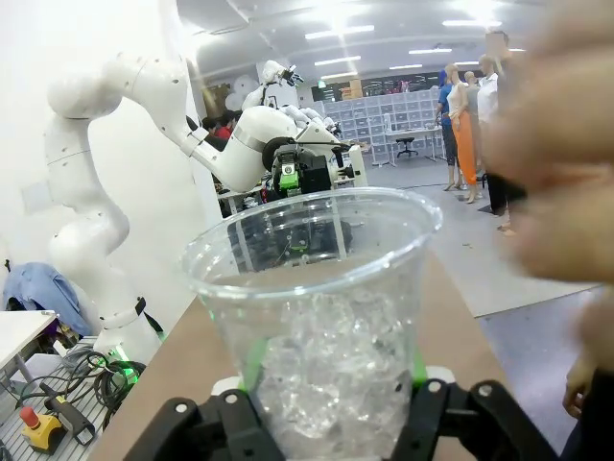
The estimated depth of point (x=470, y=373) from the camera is 40.1 cm.
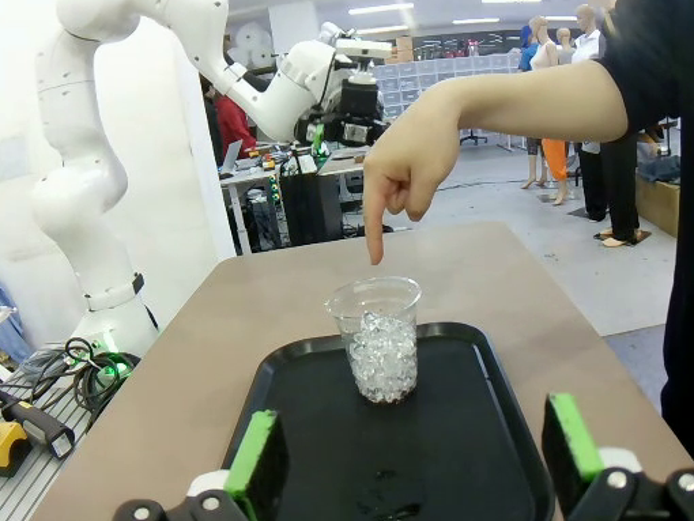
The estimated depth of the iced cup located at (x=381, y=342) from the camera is 42.4 cm.
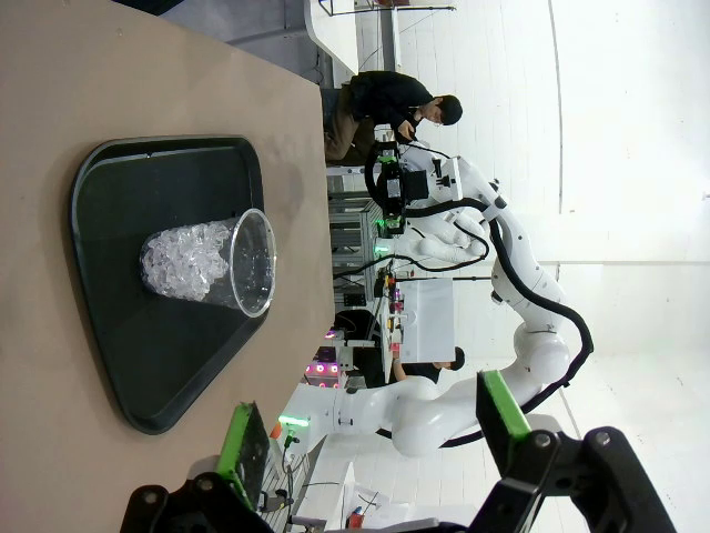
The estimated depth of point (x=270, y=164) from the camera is 60.1 cm.
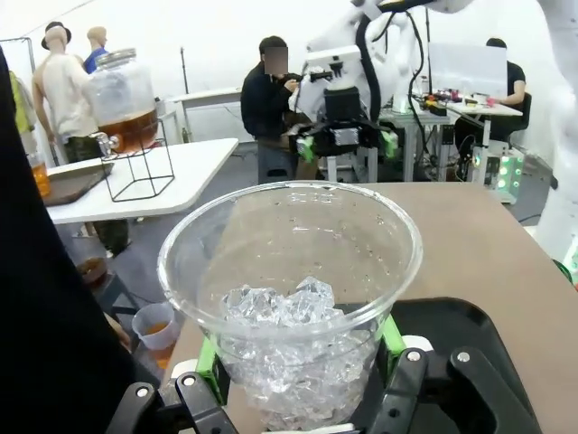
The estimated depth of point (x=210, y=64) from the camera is 331.6 cm.
